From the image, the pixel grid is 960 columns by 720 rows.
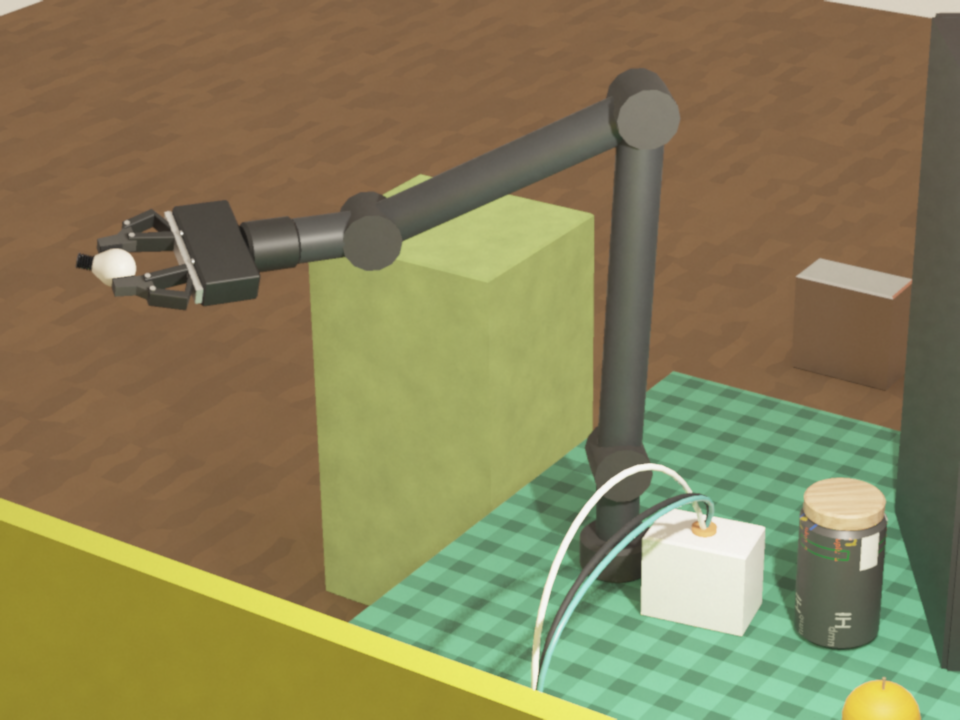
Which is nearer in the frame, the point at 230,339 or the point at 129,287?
the point at 129,287

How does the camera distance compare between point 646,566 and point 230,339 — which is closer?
point 646,566

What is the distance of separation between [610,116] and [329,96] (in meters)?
4.32

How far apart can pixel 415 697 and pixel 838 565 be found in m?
0.69

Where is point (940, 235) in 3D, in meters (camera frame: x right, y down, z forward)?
(0.385, -0.104, 1.863)

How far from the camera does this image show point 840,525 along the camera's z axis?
184.3 cm

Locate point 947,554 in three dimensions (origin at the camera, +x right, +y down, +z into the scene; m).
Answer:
(0.386, 0.160, 1.839)

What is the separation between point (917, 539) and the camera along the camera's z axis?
6.505 ft

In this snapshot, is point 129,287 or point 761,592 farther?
point 761,592

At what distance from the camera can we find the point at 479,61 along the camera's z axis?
6334 millimetres

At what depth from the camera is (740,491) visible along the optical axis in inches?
84.58

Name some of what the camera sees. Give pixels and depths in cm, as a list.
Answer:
- jar (840, 563): 185.5 cm

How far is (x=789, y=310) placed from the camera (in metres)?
4.79

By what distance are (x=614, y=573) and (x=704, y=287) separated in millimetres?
2952

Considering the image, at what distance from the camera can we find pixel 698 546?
6.235 feet

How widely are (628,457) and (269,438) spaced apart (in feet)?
7.89

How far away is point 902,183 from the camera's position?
17.846 ft

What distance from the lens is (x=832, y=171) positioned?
217.28 inches
